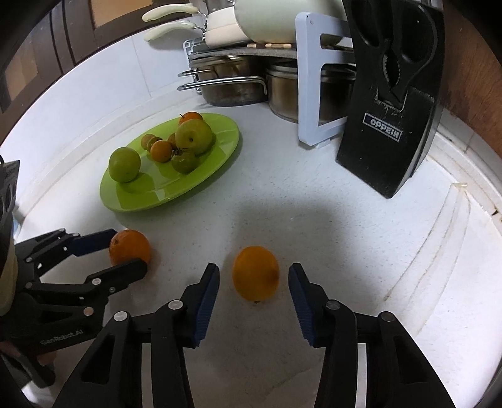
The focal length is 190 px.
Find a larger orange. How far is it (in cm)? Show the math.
Pixel: (255, 275)
Edges: (232, 273), (279, 273)
Apparent size = 279 - 232 = 47 px
Real size ~ 3.1 cm
Distance from the camera = focal length * real size / apparent size = 190 * 3.1 / 47 = 12.5 cm
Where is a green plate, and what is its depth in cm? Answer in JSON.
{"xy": [157, 185], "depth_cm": 21.6}
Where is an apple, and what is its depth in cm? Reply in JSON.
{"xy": [194, 135], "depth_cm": 21.2}
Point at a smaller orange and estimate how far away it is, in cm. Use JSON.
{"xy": [129, 244], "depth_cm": 13.5}
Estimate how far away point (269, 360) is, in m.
0.104
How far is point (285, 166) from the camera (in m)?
0.215
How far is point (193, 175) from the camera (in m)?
0.201
